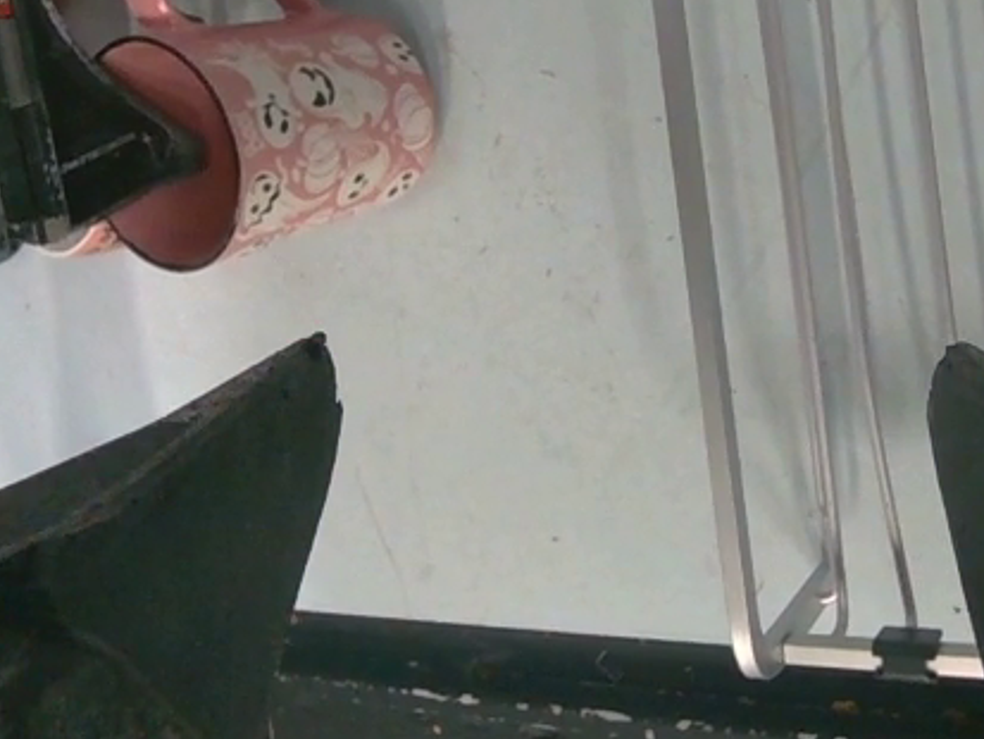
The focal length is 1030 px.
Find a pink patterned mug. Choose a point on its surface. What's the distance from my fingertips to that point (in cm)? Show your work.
Where the fingertips would meet: at (631, 360), depth ≈ 14.9 cm
Pink patterned mug: at (301, 89), depth ≈ 38.2 cm
Forward = object depth − fingertip depth = 38.2 − 14.9 = 23.3 cm
Right of the fingertips ≈ -12.5 cm
Down from the fingertips ≈ -7.4 cm
Straight-line distance = √(forward² + right² + down²) = √(23.3² + (-12.5)² + (-7.4)²) = 27.5 cm
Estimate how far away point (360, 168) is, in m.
0.413
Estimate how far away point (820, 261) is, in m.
0.388
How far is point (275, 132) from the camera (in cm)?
36.9
